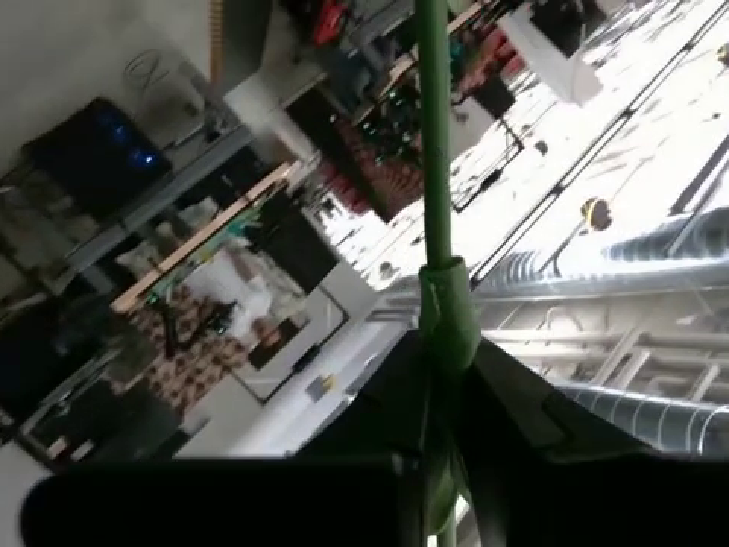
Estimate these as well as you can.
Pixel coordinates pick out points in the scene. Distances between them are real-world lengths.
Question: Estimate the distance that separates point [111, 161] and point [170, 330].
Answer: roughly 134.0 centimeters

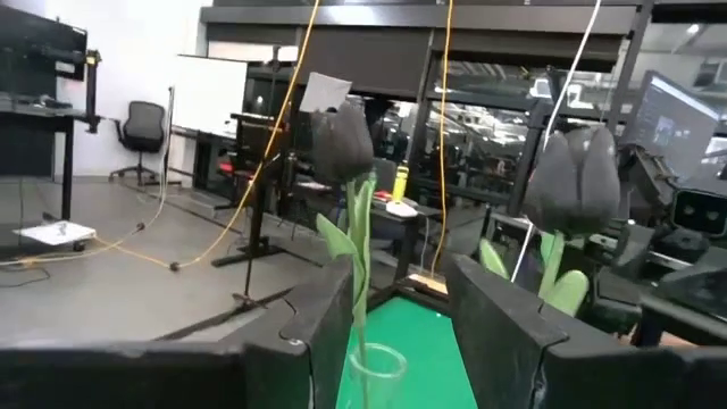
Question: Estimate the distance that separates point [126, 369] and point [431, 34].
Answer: roughly 369.5 centimeters

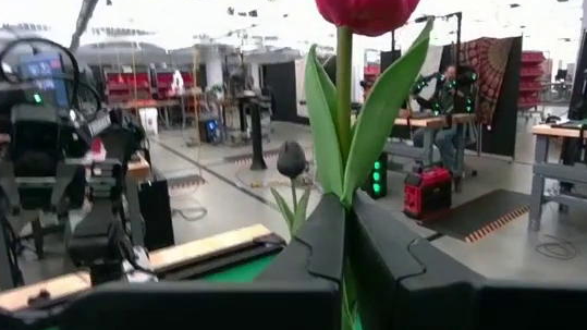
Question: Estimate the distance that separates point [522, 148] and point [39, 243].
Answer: roughly 535.2 centimeters

